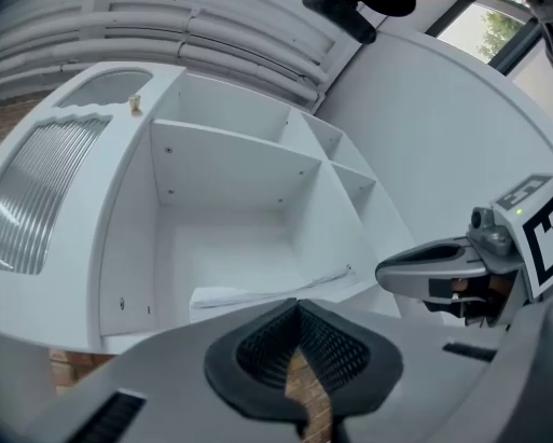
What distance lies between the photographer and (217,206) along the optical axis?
47.1cm

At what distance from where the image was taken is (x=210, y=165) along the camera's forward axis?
1.118ft

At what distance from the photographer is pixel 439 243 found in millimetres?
127

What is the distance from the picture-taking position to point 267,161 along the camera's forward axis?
36.7 cm

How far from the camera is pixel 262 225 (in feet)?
1.685

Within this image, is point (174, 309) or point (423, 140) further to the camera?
point (423, 140)

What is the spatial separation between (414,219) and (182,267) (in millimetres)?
978

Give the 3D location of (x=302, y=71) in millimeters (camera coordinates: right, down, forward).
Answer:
(146, -1020, 862)

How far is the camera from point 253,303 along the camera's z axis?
0.168 m

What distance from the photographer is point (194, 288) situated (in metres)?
0.346

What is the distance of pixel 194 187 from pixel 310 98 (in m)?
1.164

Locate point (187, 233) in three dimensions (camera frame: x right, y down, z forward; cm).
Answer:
(-23.2, 3.0, 40.1)

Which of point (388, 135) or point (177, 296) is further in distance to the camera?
point (388, 135)

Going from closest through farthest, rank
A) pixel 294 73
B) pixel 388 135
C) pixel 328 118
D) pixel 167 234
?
1. pixel 167 234
2. pixel 388 135
3. pixel 294 73
4. pixel 328 118

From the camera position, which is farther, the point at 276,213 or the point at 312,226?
the point at 276,213

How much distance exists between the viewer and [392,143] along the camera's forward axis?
0.751 metres

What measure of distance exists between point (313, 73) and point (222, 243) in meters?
1.210

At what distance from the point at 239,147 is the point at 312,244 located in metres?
0.301

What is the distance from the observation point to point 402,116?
679mm

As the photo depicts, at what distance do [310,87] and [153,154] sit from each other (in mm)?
1306

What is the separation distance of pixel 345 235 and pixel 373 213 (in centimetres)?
30.5

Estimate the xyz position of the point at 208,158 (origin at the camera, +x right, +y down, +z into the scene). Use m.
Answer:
(-0.145, -0.131, 0.324)

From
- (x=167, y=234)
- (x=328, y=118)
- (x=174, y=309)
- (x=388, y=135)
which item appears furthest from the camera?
(x=328, y=118)
